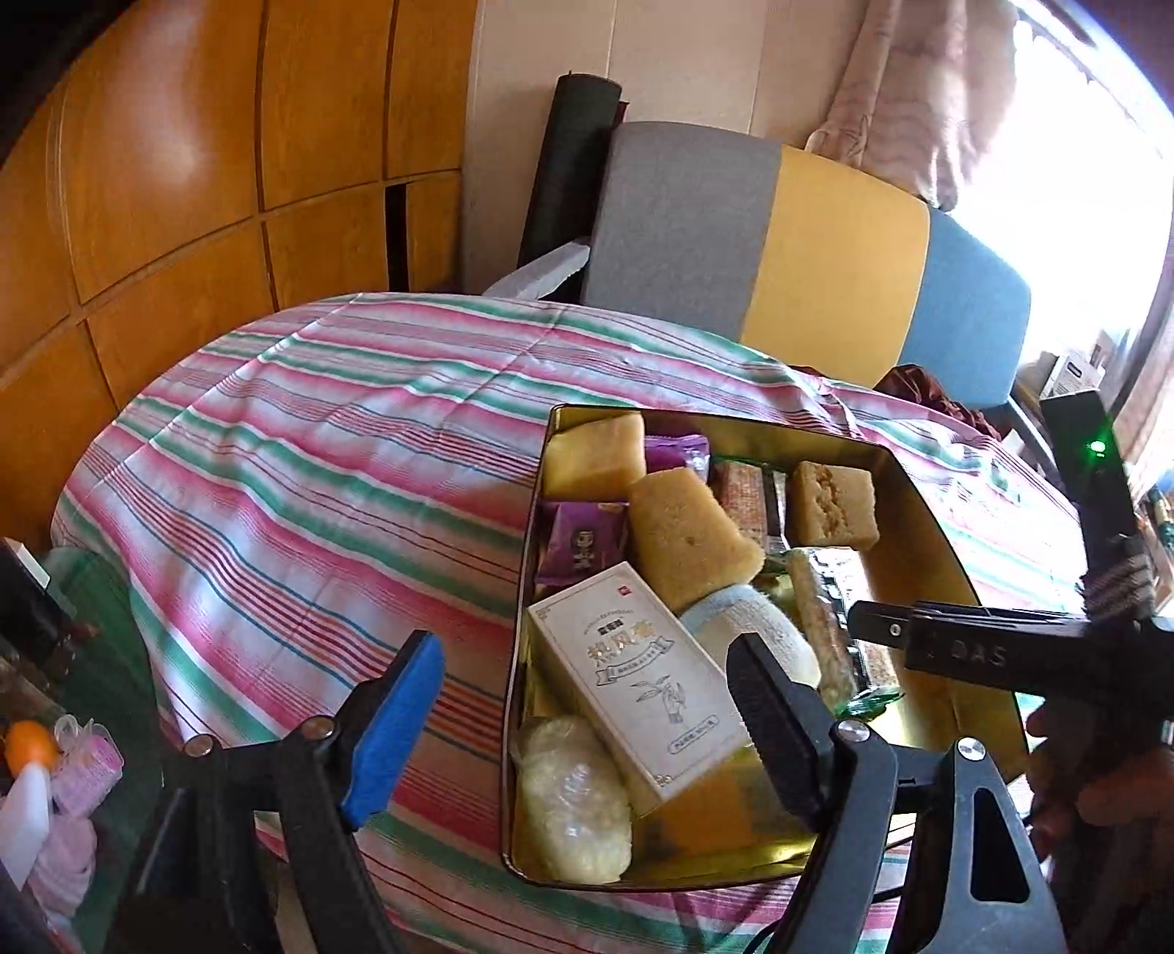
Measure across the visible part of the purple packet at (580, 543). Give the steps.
Real size ≈ 4.1 cm
Edge pixels: (548, 543), (624, 545)
Size in the image = √((624 − 548)² + (545 − 543)²) = 76 px
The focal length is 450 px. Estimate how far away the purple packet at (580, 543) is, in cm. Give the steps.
Depth = focal length × real size / size in the image = 450 × 4.1 / 76 = 24.3 cm
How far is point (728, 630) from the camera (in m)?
0.192
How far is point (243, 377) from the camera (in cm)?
40.0
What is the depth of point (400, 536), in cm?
27.2
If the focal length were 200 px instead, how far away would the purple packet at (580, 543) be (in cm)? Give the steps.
Depth = focal length × real size / size in the image = 200 × 4.1 / 76 = 10.8 cm
